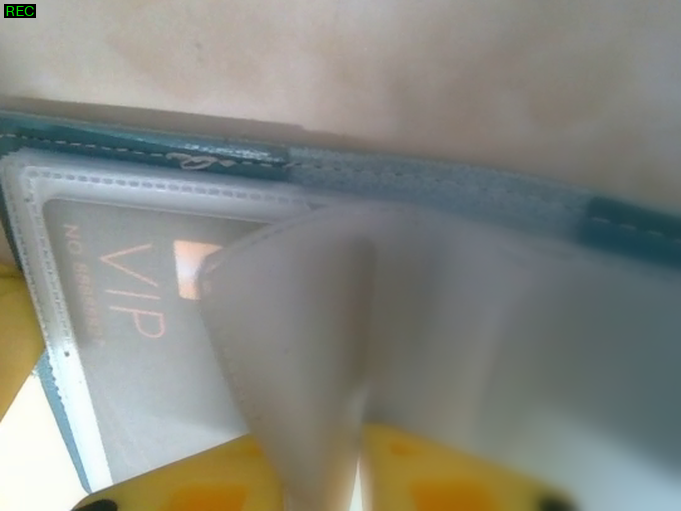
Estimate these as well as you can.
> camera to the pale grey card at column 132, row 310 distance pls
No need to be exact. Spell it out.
ninety-one millimetres
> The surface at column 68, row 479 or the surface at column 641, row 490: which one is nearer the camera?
the surface at column 641, row 490
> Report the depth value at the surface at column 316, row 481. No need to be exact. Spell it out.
eighty millimetres
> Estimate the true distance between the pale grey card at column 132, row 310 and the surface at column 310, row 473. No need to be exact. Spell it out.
forty-four millimetres
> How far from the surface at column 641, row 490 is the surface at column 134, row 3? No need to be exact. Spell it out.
one hundred nineteen millimetres
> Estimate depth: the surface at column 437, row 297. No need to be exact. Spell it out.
eighty millimetres
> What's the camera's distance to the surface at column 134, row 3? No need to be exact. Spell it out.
seventy-one millimetres
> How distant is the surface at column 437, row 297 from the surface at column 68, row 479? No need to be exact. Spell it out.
one hundred twenty-five millimetres
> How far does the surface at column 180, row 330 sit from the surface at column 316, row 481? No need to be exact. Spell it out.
thirty-seven millimetres
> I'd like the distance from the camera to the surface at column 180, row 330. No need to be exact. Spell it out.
ninety-two millimetres
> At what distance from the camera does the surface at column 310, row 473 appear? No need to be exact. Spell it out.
seventy-nine millimetres
